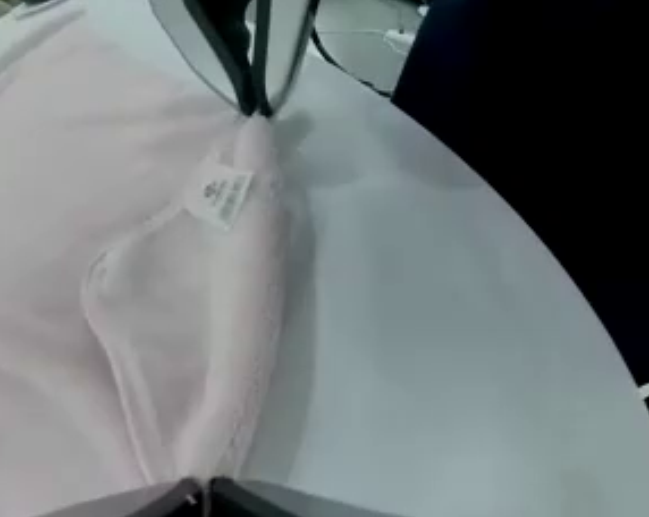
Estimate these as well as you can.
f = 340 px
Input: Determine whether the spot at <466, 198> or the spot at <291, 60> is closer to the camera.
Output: the spot at <291, 60>
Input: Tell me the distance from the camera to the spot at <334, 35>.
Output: approx. 2.04 m
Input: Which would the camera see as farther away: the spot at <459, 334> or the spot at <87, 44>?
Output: the spot at <87, 44>
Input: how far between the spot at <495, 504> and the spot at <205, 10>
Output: approx. 0.28 m
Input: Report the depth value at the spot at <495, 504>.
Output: approx. 0.14 m
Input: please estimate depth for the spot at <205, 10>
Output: approx. 0.16 m
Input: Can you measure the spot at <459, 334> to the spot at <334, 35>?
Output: approx. 2.33 m
